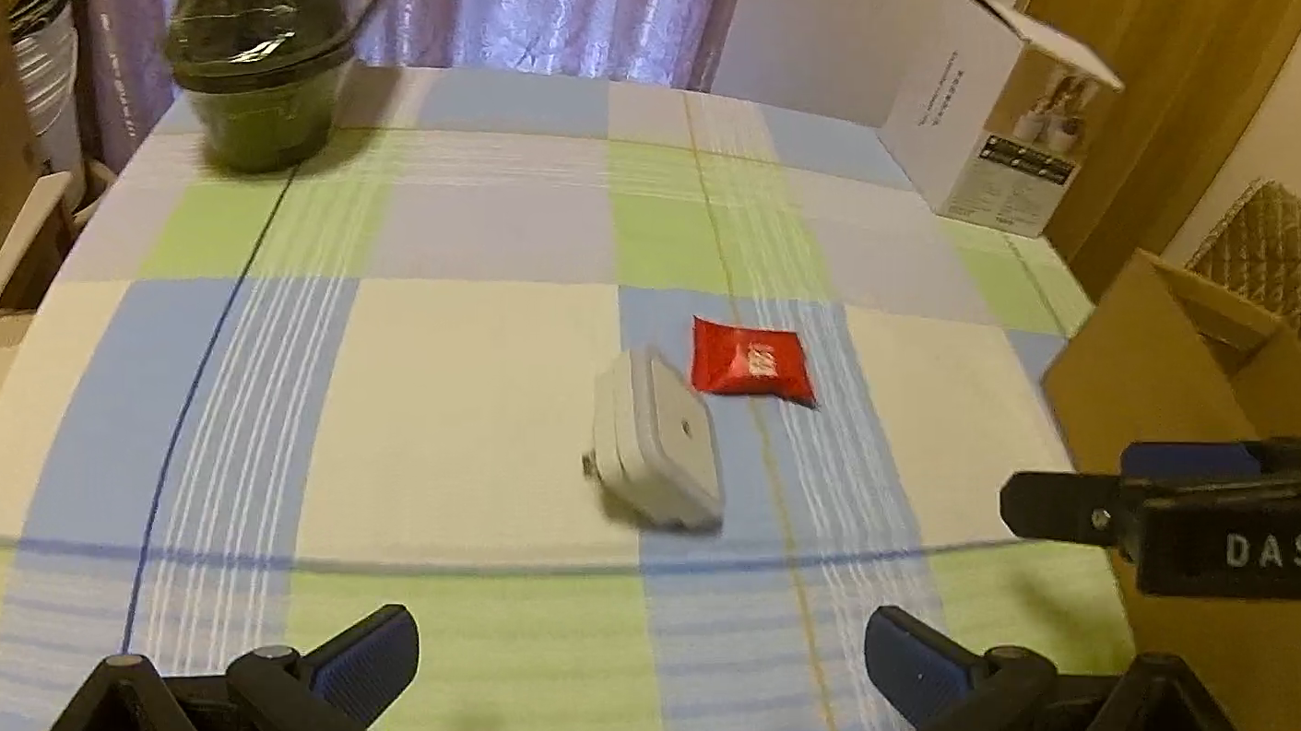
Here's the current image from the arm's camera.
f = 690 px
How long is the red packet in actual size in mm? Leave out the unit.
60
